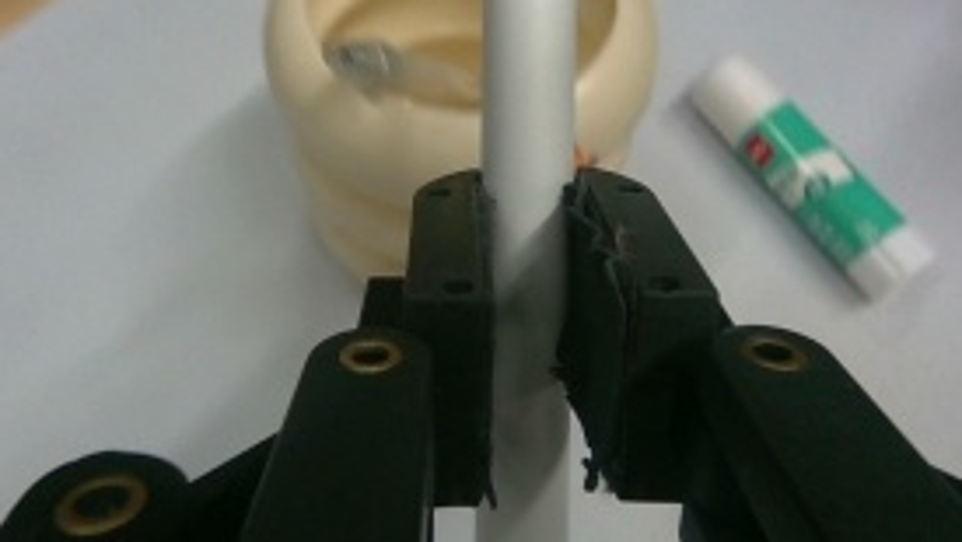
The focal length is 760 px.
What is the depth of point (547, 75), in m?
0.086
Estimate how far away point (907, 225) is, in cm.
24.5
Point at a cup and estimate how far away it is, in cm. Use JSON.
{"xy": [362, 166], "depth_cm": 17.9}
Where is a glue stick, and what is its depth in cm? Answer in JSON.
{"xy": [809, 173], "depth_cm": 25.4}
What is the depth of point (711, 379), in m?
0.069
